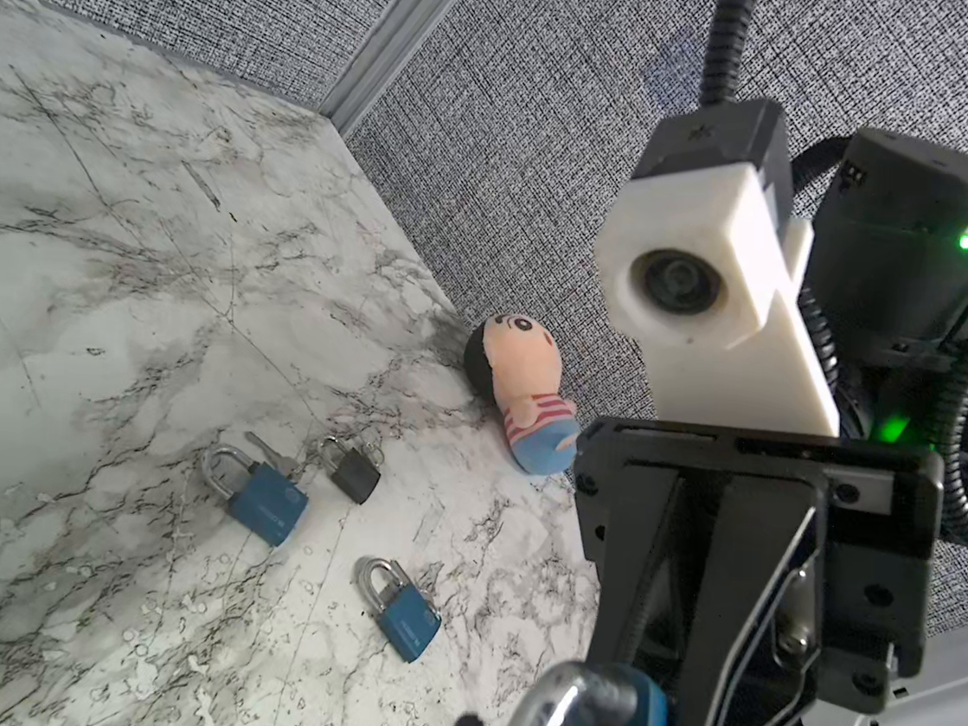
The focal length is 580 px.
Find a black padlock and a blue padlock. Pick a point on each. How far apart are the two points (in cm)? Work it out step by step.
Black padlock: at (354, 472), depth ≈ 40.8 cm
Blue padlock: at (267, 504), depth ≈ 33.1 cm
Difference in the image plane ≈ 3.1 cm
Depth difference = 40.8 - 33.1 = 7.7 cm
Distance = √(difference in the image plane² + depth difference²) = √(3.1² + 7.7²) = 8.3 cm
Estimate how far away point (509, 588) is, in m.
0.495
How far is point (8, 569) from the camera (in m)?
0.234
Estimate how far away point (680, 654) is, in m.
0.145
